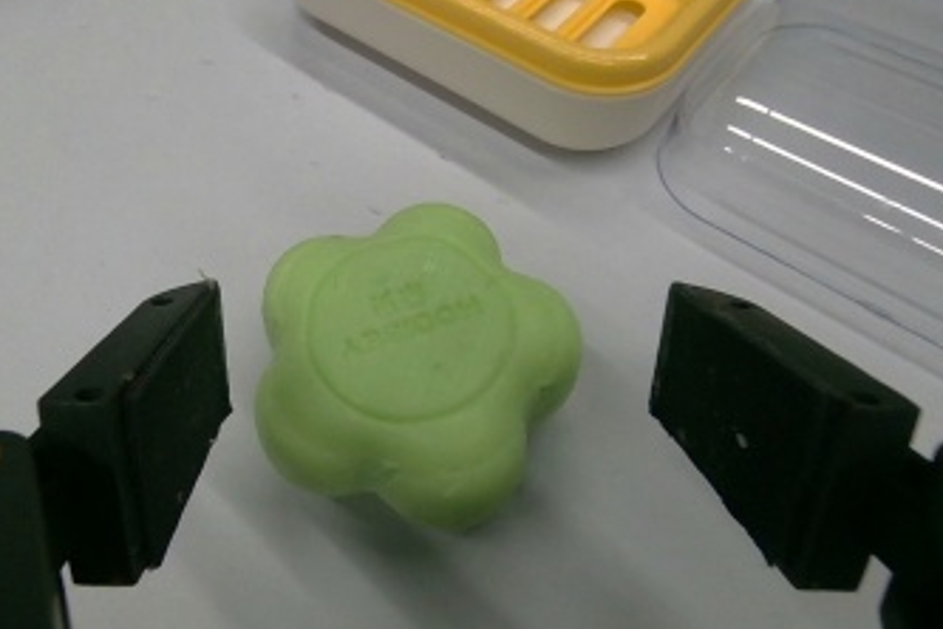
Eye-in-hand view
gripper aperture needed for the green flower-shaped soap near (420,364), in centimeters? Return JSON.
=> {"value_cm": 6.1}
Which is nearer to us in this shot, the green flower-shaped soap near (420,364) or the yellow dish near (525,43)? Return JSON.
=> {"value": "green flower-shaped soap"}
